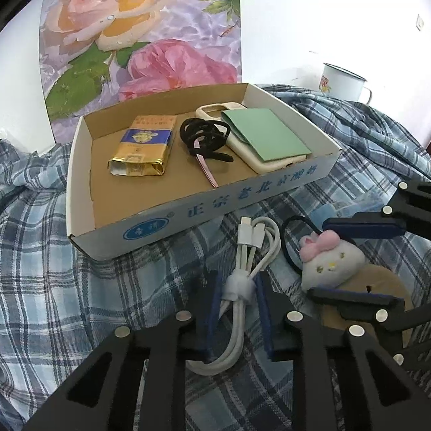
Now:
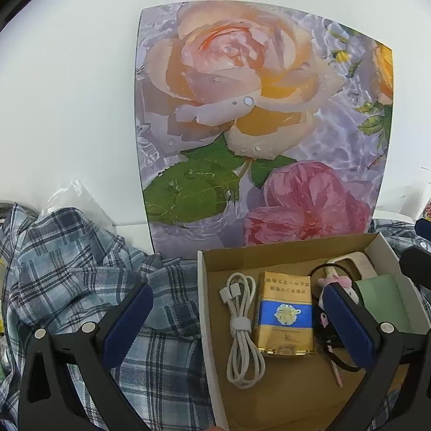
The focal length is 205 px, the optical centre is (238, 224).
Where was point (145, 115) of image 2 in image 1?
[45, 50]
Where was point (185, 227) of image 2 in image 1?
[76, 115]
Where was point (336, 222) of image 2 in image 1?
[201, 82]
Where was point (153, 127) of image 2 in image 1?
[50, 55]
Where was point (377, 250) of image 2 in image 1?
[252, 97]
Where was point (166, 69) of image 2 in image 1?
[58, 19]
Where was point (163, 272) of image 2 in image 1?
[59, 149]
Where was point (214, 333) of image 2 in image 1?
[92, 173]
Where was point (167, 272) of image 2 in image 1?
[61, 147]
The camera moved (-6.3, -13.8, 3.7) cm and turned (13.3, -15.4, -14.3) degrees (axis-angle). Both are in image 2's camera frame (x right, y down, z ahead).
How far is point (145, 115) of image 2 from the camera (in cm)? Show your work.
In image 1: (45, 50)
Lens distortion: too large to triangulate
Depth by eye ≈ 15.6 cm
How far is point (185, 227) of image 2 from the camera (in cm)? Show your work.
In image 1: (76, 115)
Lens distortion: too large to triangulate
Depth by eye ≈ 21.8 cm
